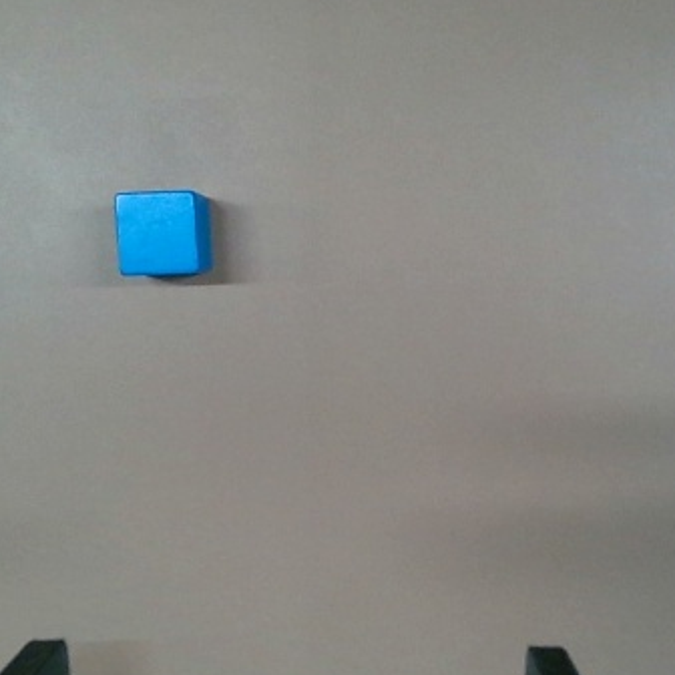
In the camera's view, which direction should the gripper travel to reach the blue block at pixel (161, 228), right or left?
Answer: left
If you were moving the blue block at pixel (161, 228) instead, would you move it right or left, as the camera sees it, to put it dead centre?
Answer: right
